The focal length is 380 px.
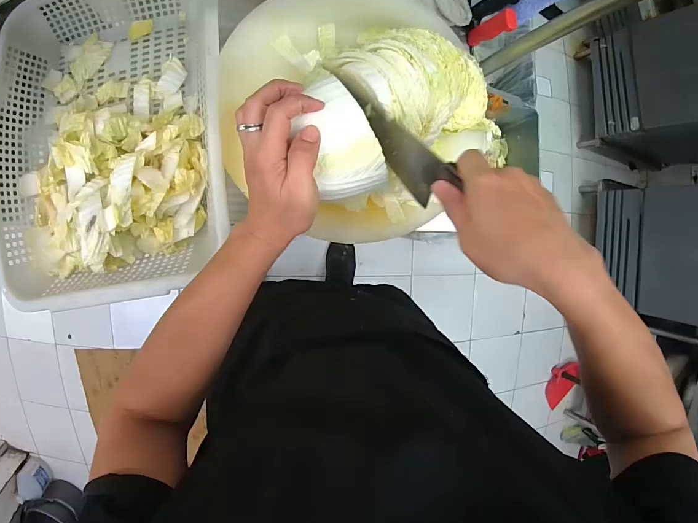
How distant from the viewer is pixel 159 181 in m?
0.42

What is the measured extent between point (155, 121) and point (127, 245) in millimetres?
174

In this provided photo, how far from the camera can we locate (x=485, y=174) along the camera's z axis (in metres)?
0.27

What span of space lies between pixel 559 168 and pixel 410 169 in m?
1.51

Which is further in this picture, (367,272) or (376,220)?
(367,272)

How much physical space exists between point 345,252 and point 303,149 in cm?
102.5

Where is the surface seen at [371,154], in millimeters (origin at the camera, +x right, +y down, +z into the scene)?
(20, -99, 341)

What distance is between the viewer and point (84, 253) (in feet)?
1.28

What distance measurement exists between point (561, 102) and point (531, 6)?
4.327ft

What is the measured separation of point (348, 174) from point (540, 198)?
175 millimetres

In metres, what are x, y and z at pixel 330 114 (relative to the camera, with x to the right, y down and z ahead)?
(-0.017, -0.129, 0.317)

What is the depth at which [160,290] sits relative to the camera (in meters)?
0.39

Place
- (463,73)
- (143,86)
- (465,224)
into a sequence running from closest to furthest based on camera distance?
(465,224), (463,73), (143,86)

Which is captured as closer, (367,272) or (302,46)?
(302,46)

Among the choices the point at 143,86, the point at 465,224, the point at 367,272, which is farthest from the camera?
the point at 367,272

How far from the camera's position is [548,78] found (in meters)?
1.46

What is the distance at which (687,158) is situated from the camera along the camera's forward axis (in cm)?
142.1

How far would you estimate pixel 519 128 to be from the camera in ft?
2.95

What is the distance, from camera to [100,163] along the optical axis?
41.4 cm

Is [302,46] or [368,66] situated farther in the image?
[302,46]

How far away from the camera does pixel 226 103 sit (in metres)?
0.40

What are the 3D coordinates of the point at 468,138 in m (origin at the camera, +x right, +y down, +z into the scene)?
(0.155, -0.162, 0.460)

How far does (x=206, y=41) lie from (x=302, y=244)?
922mm
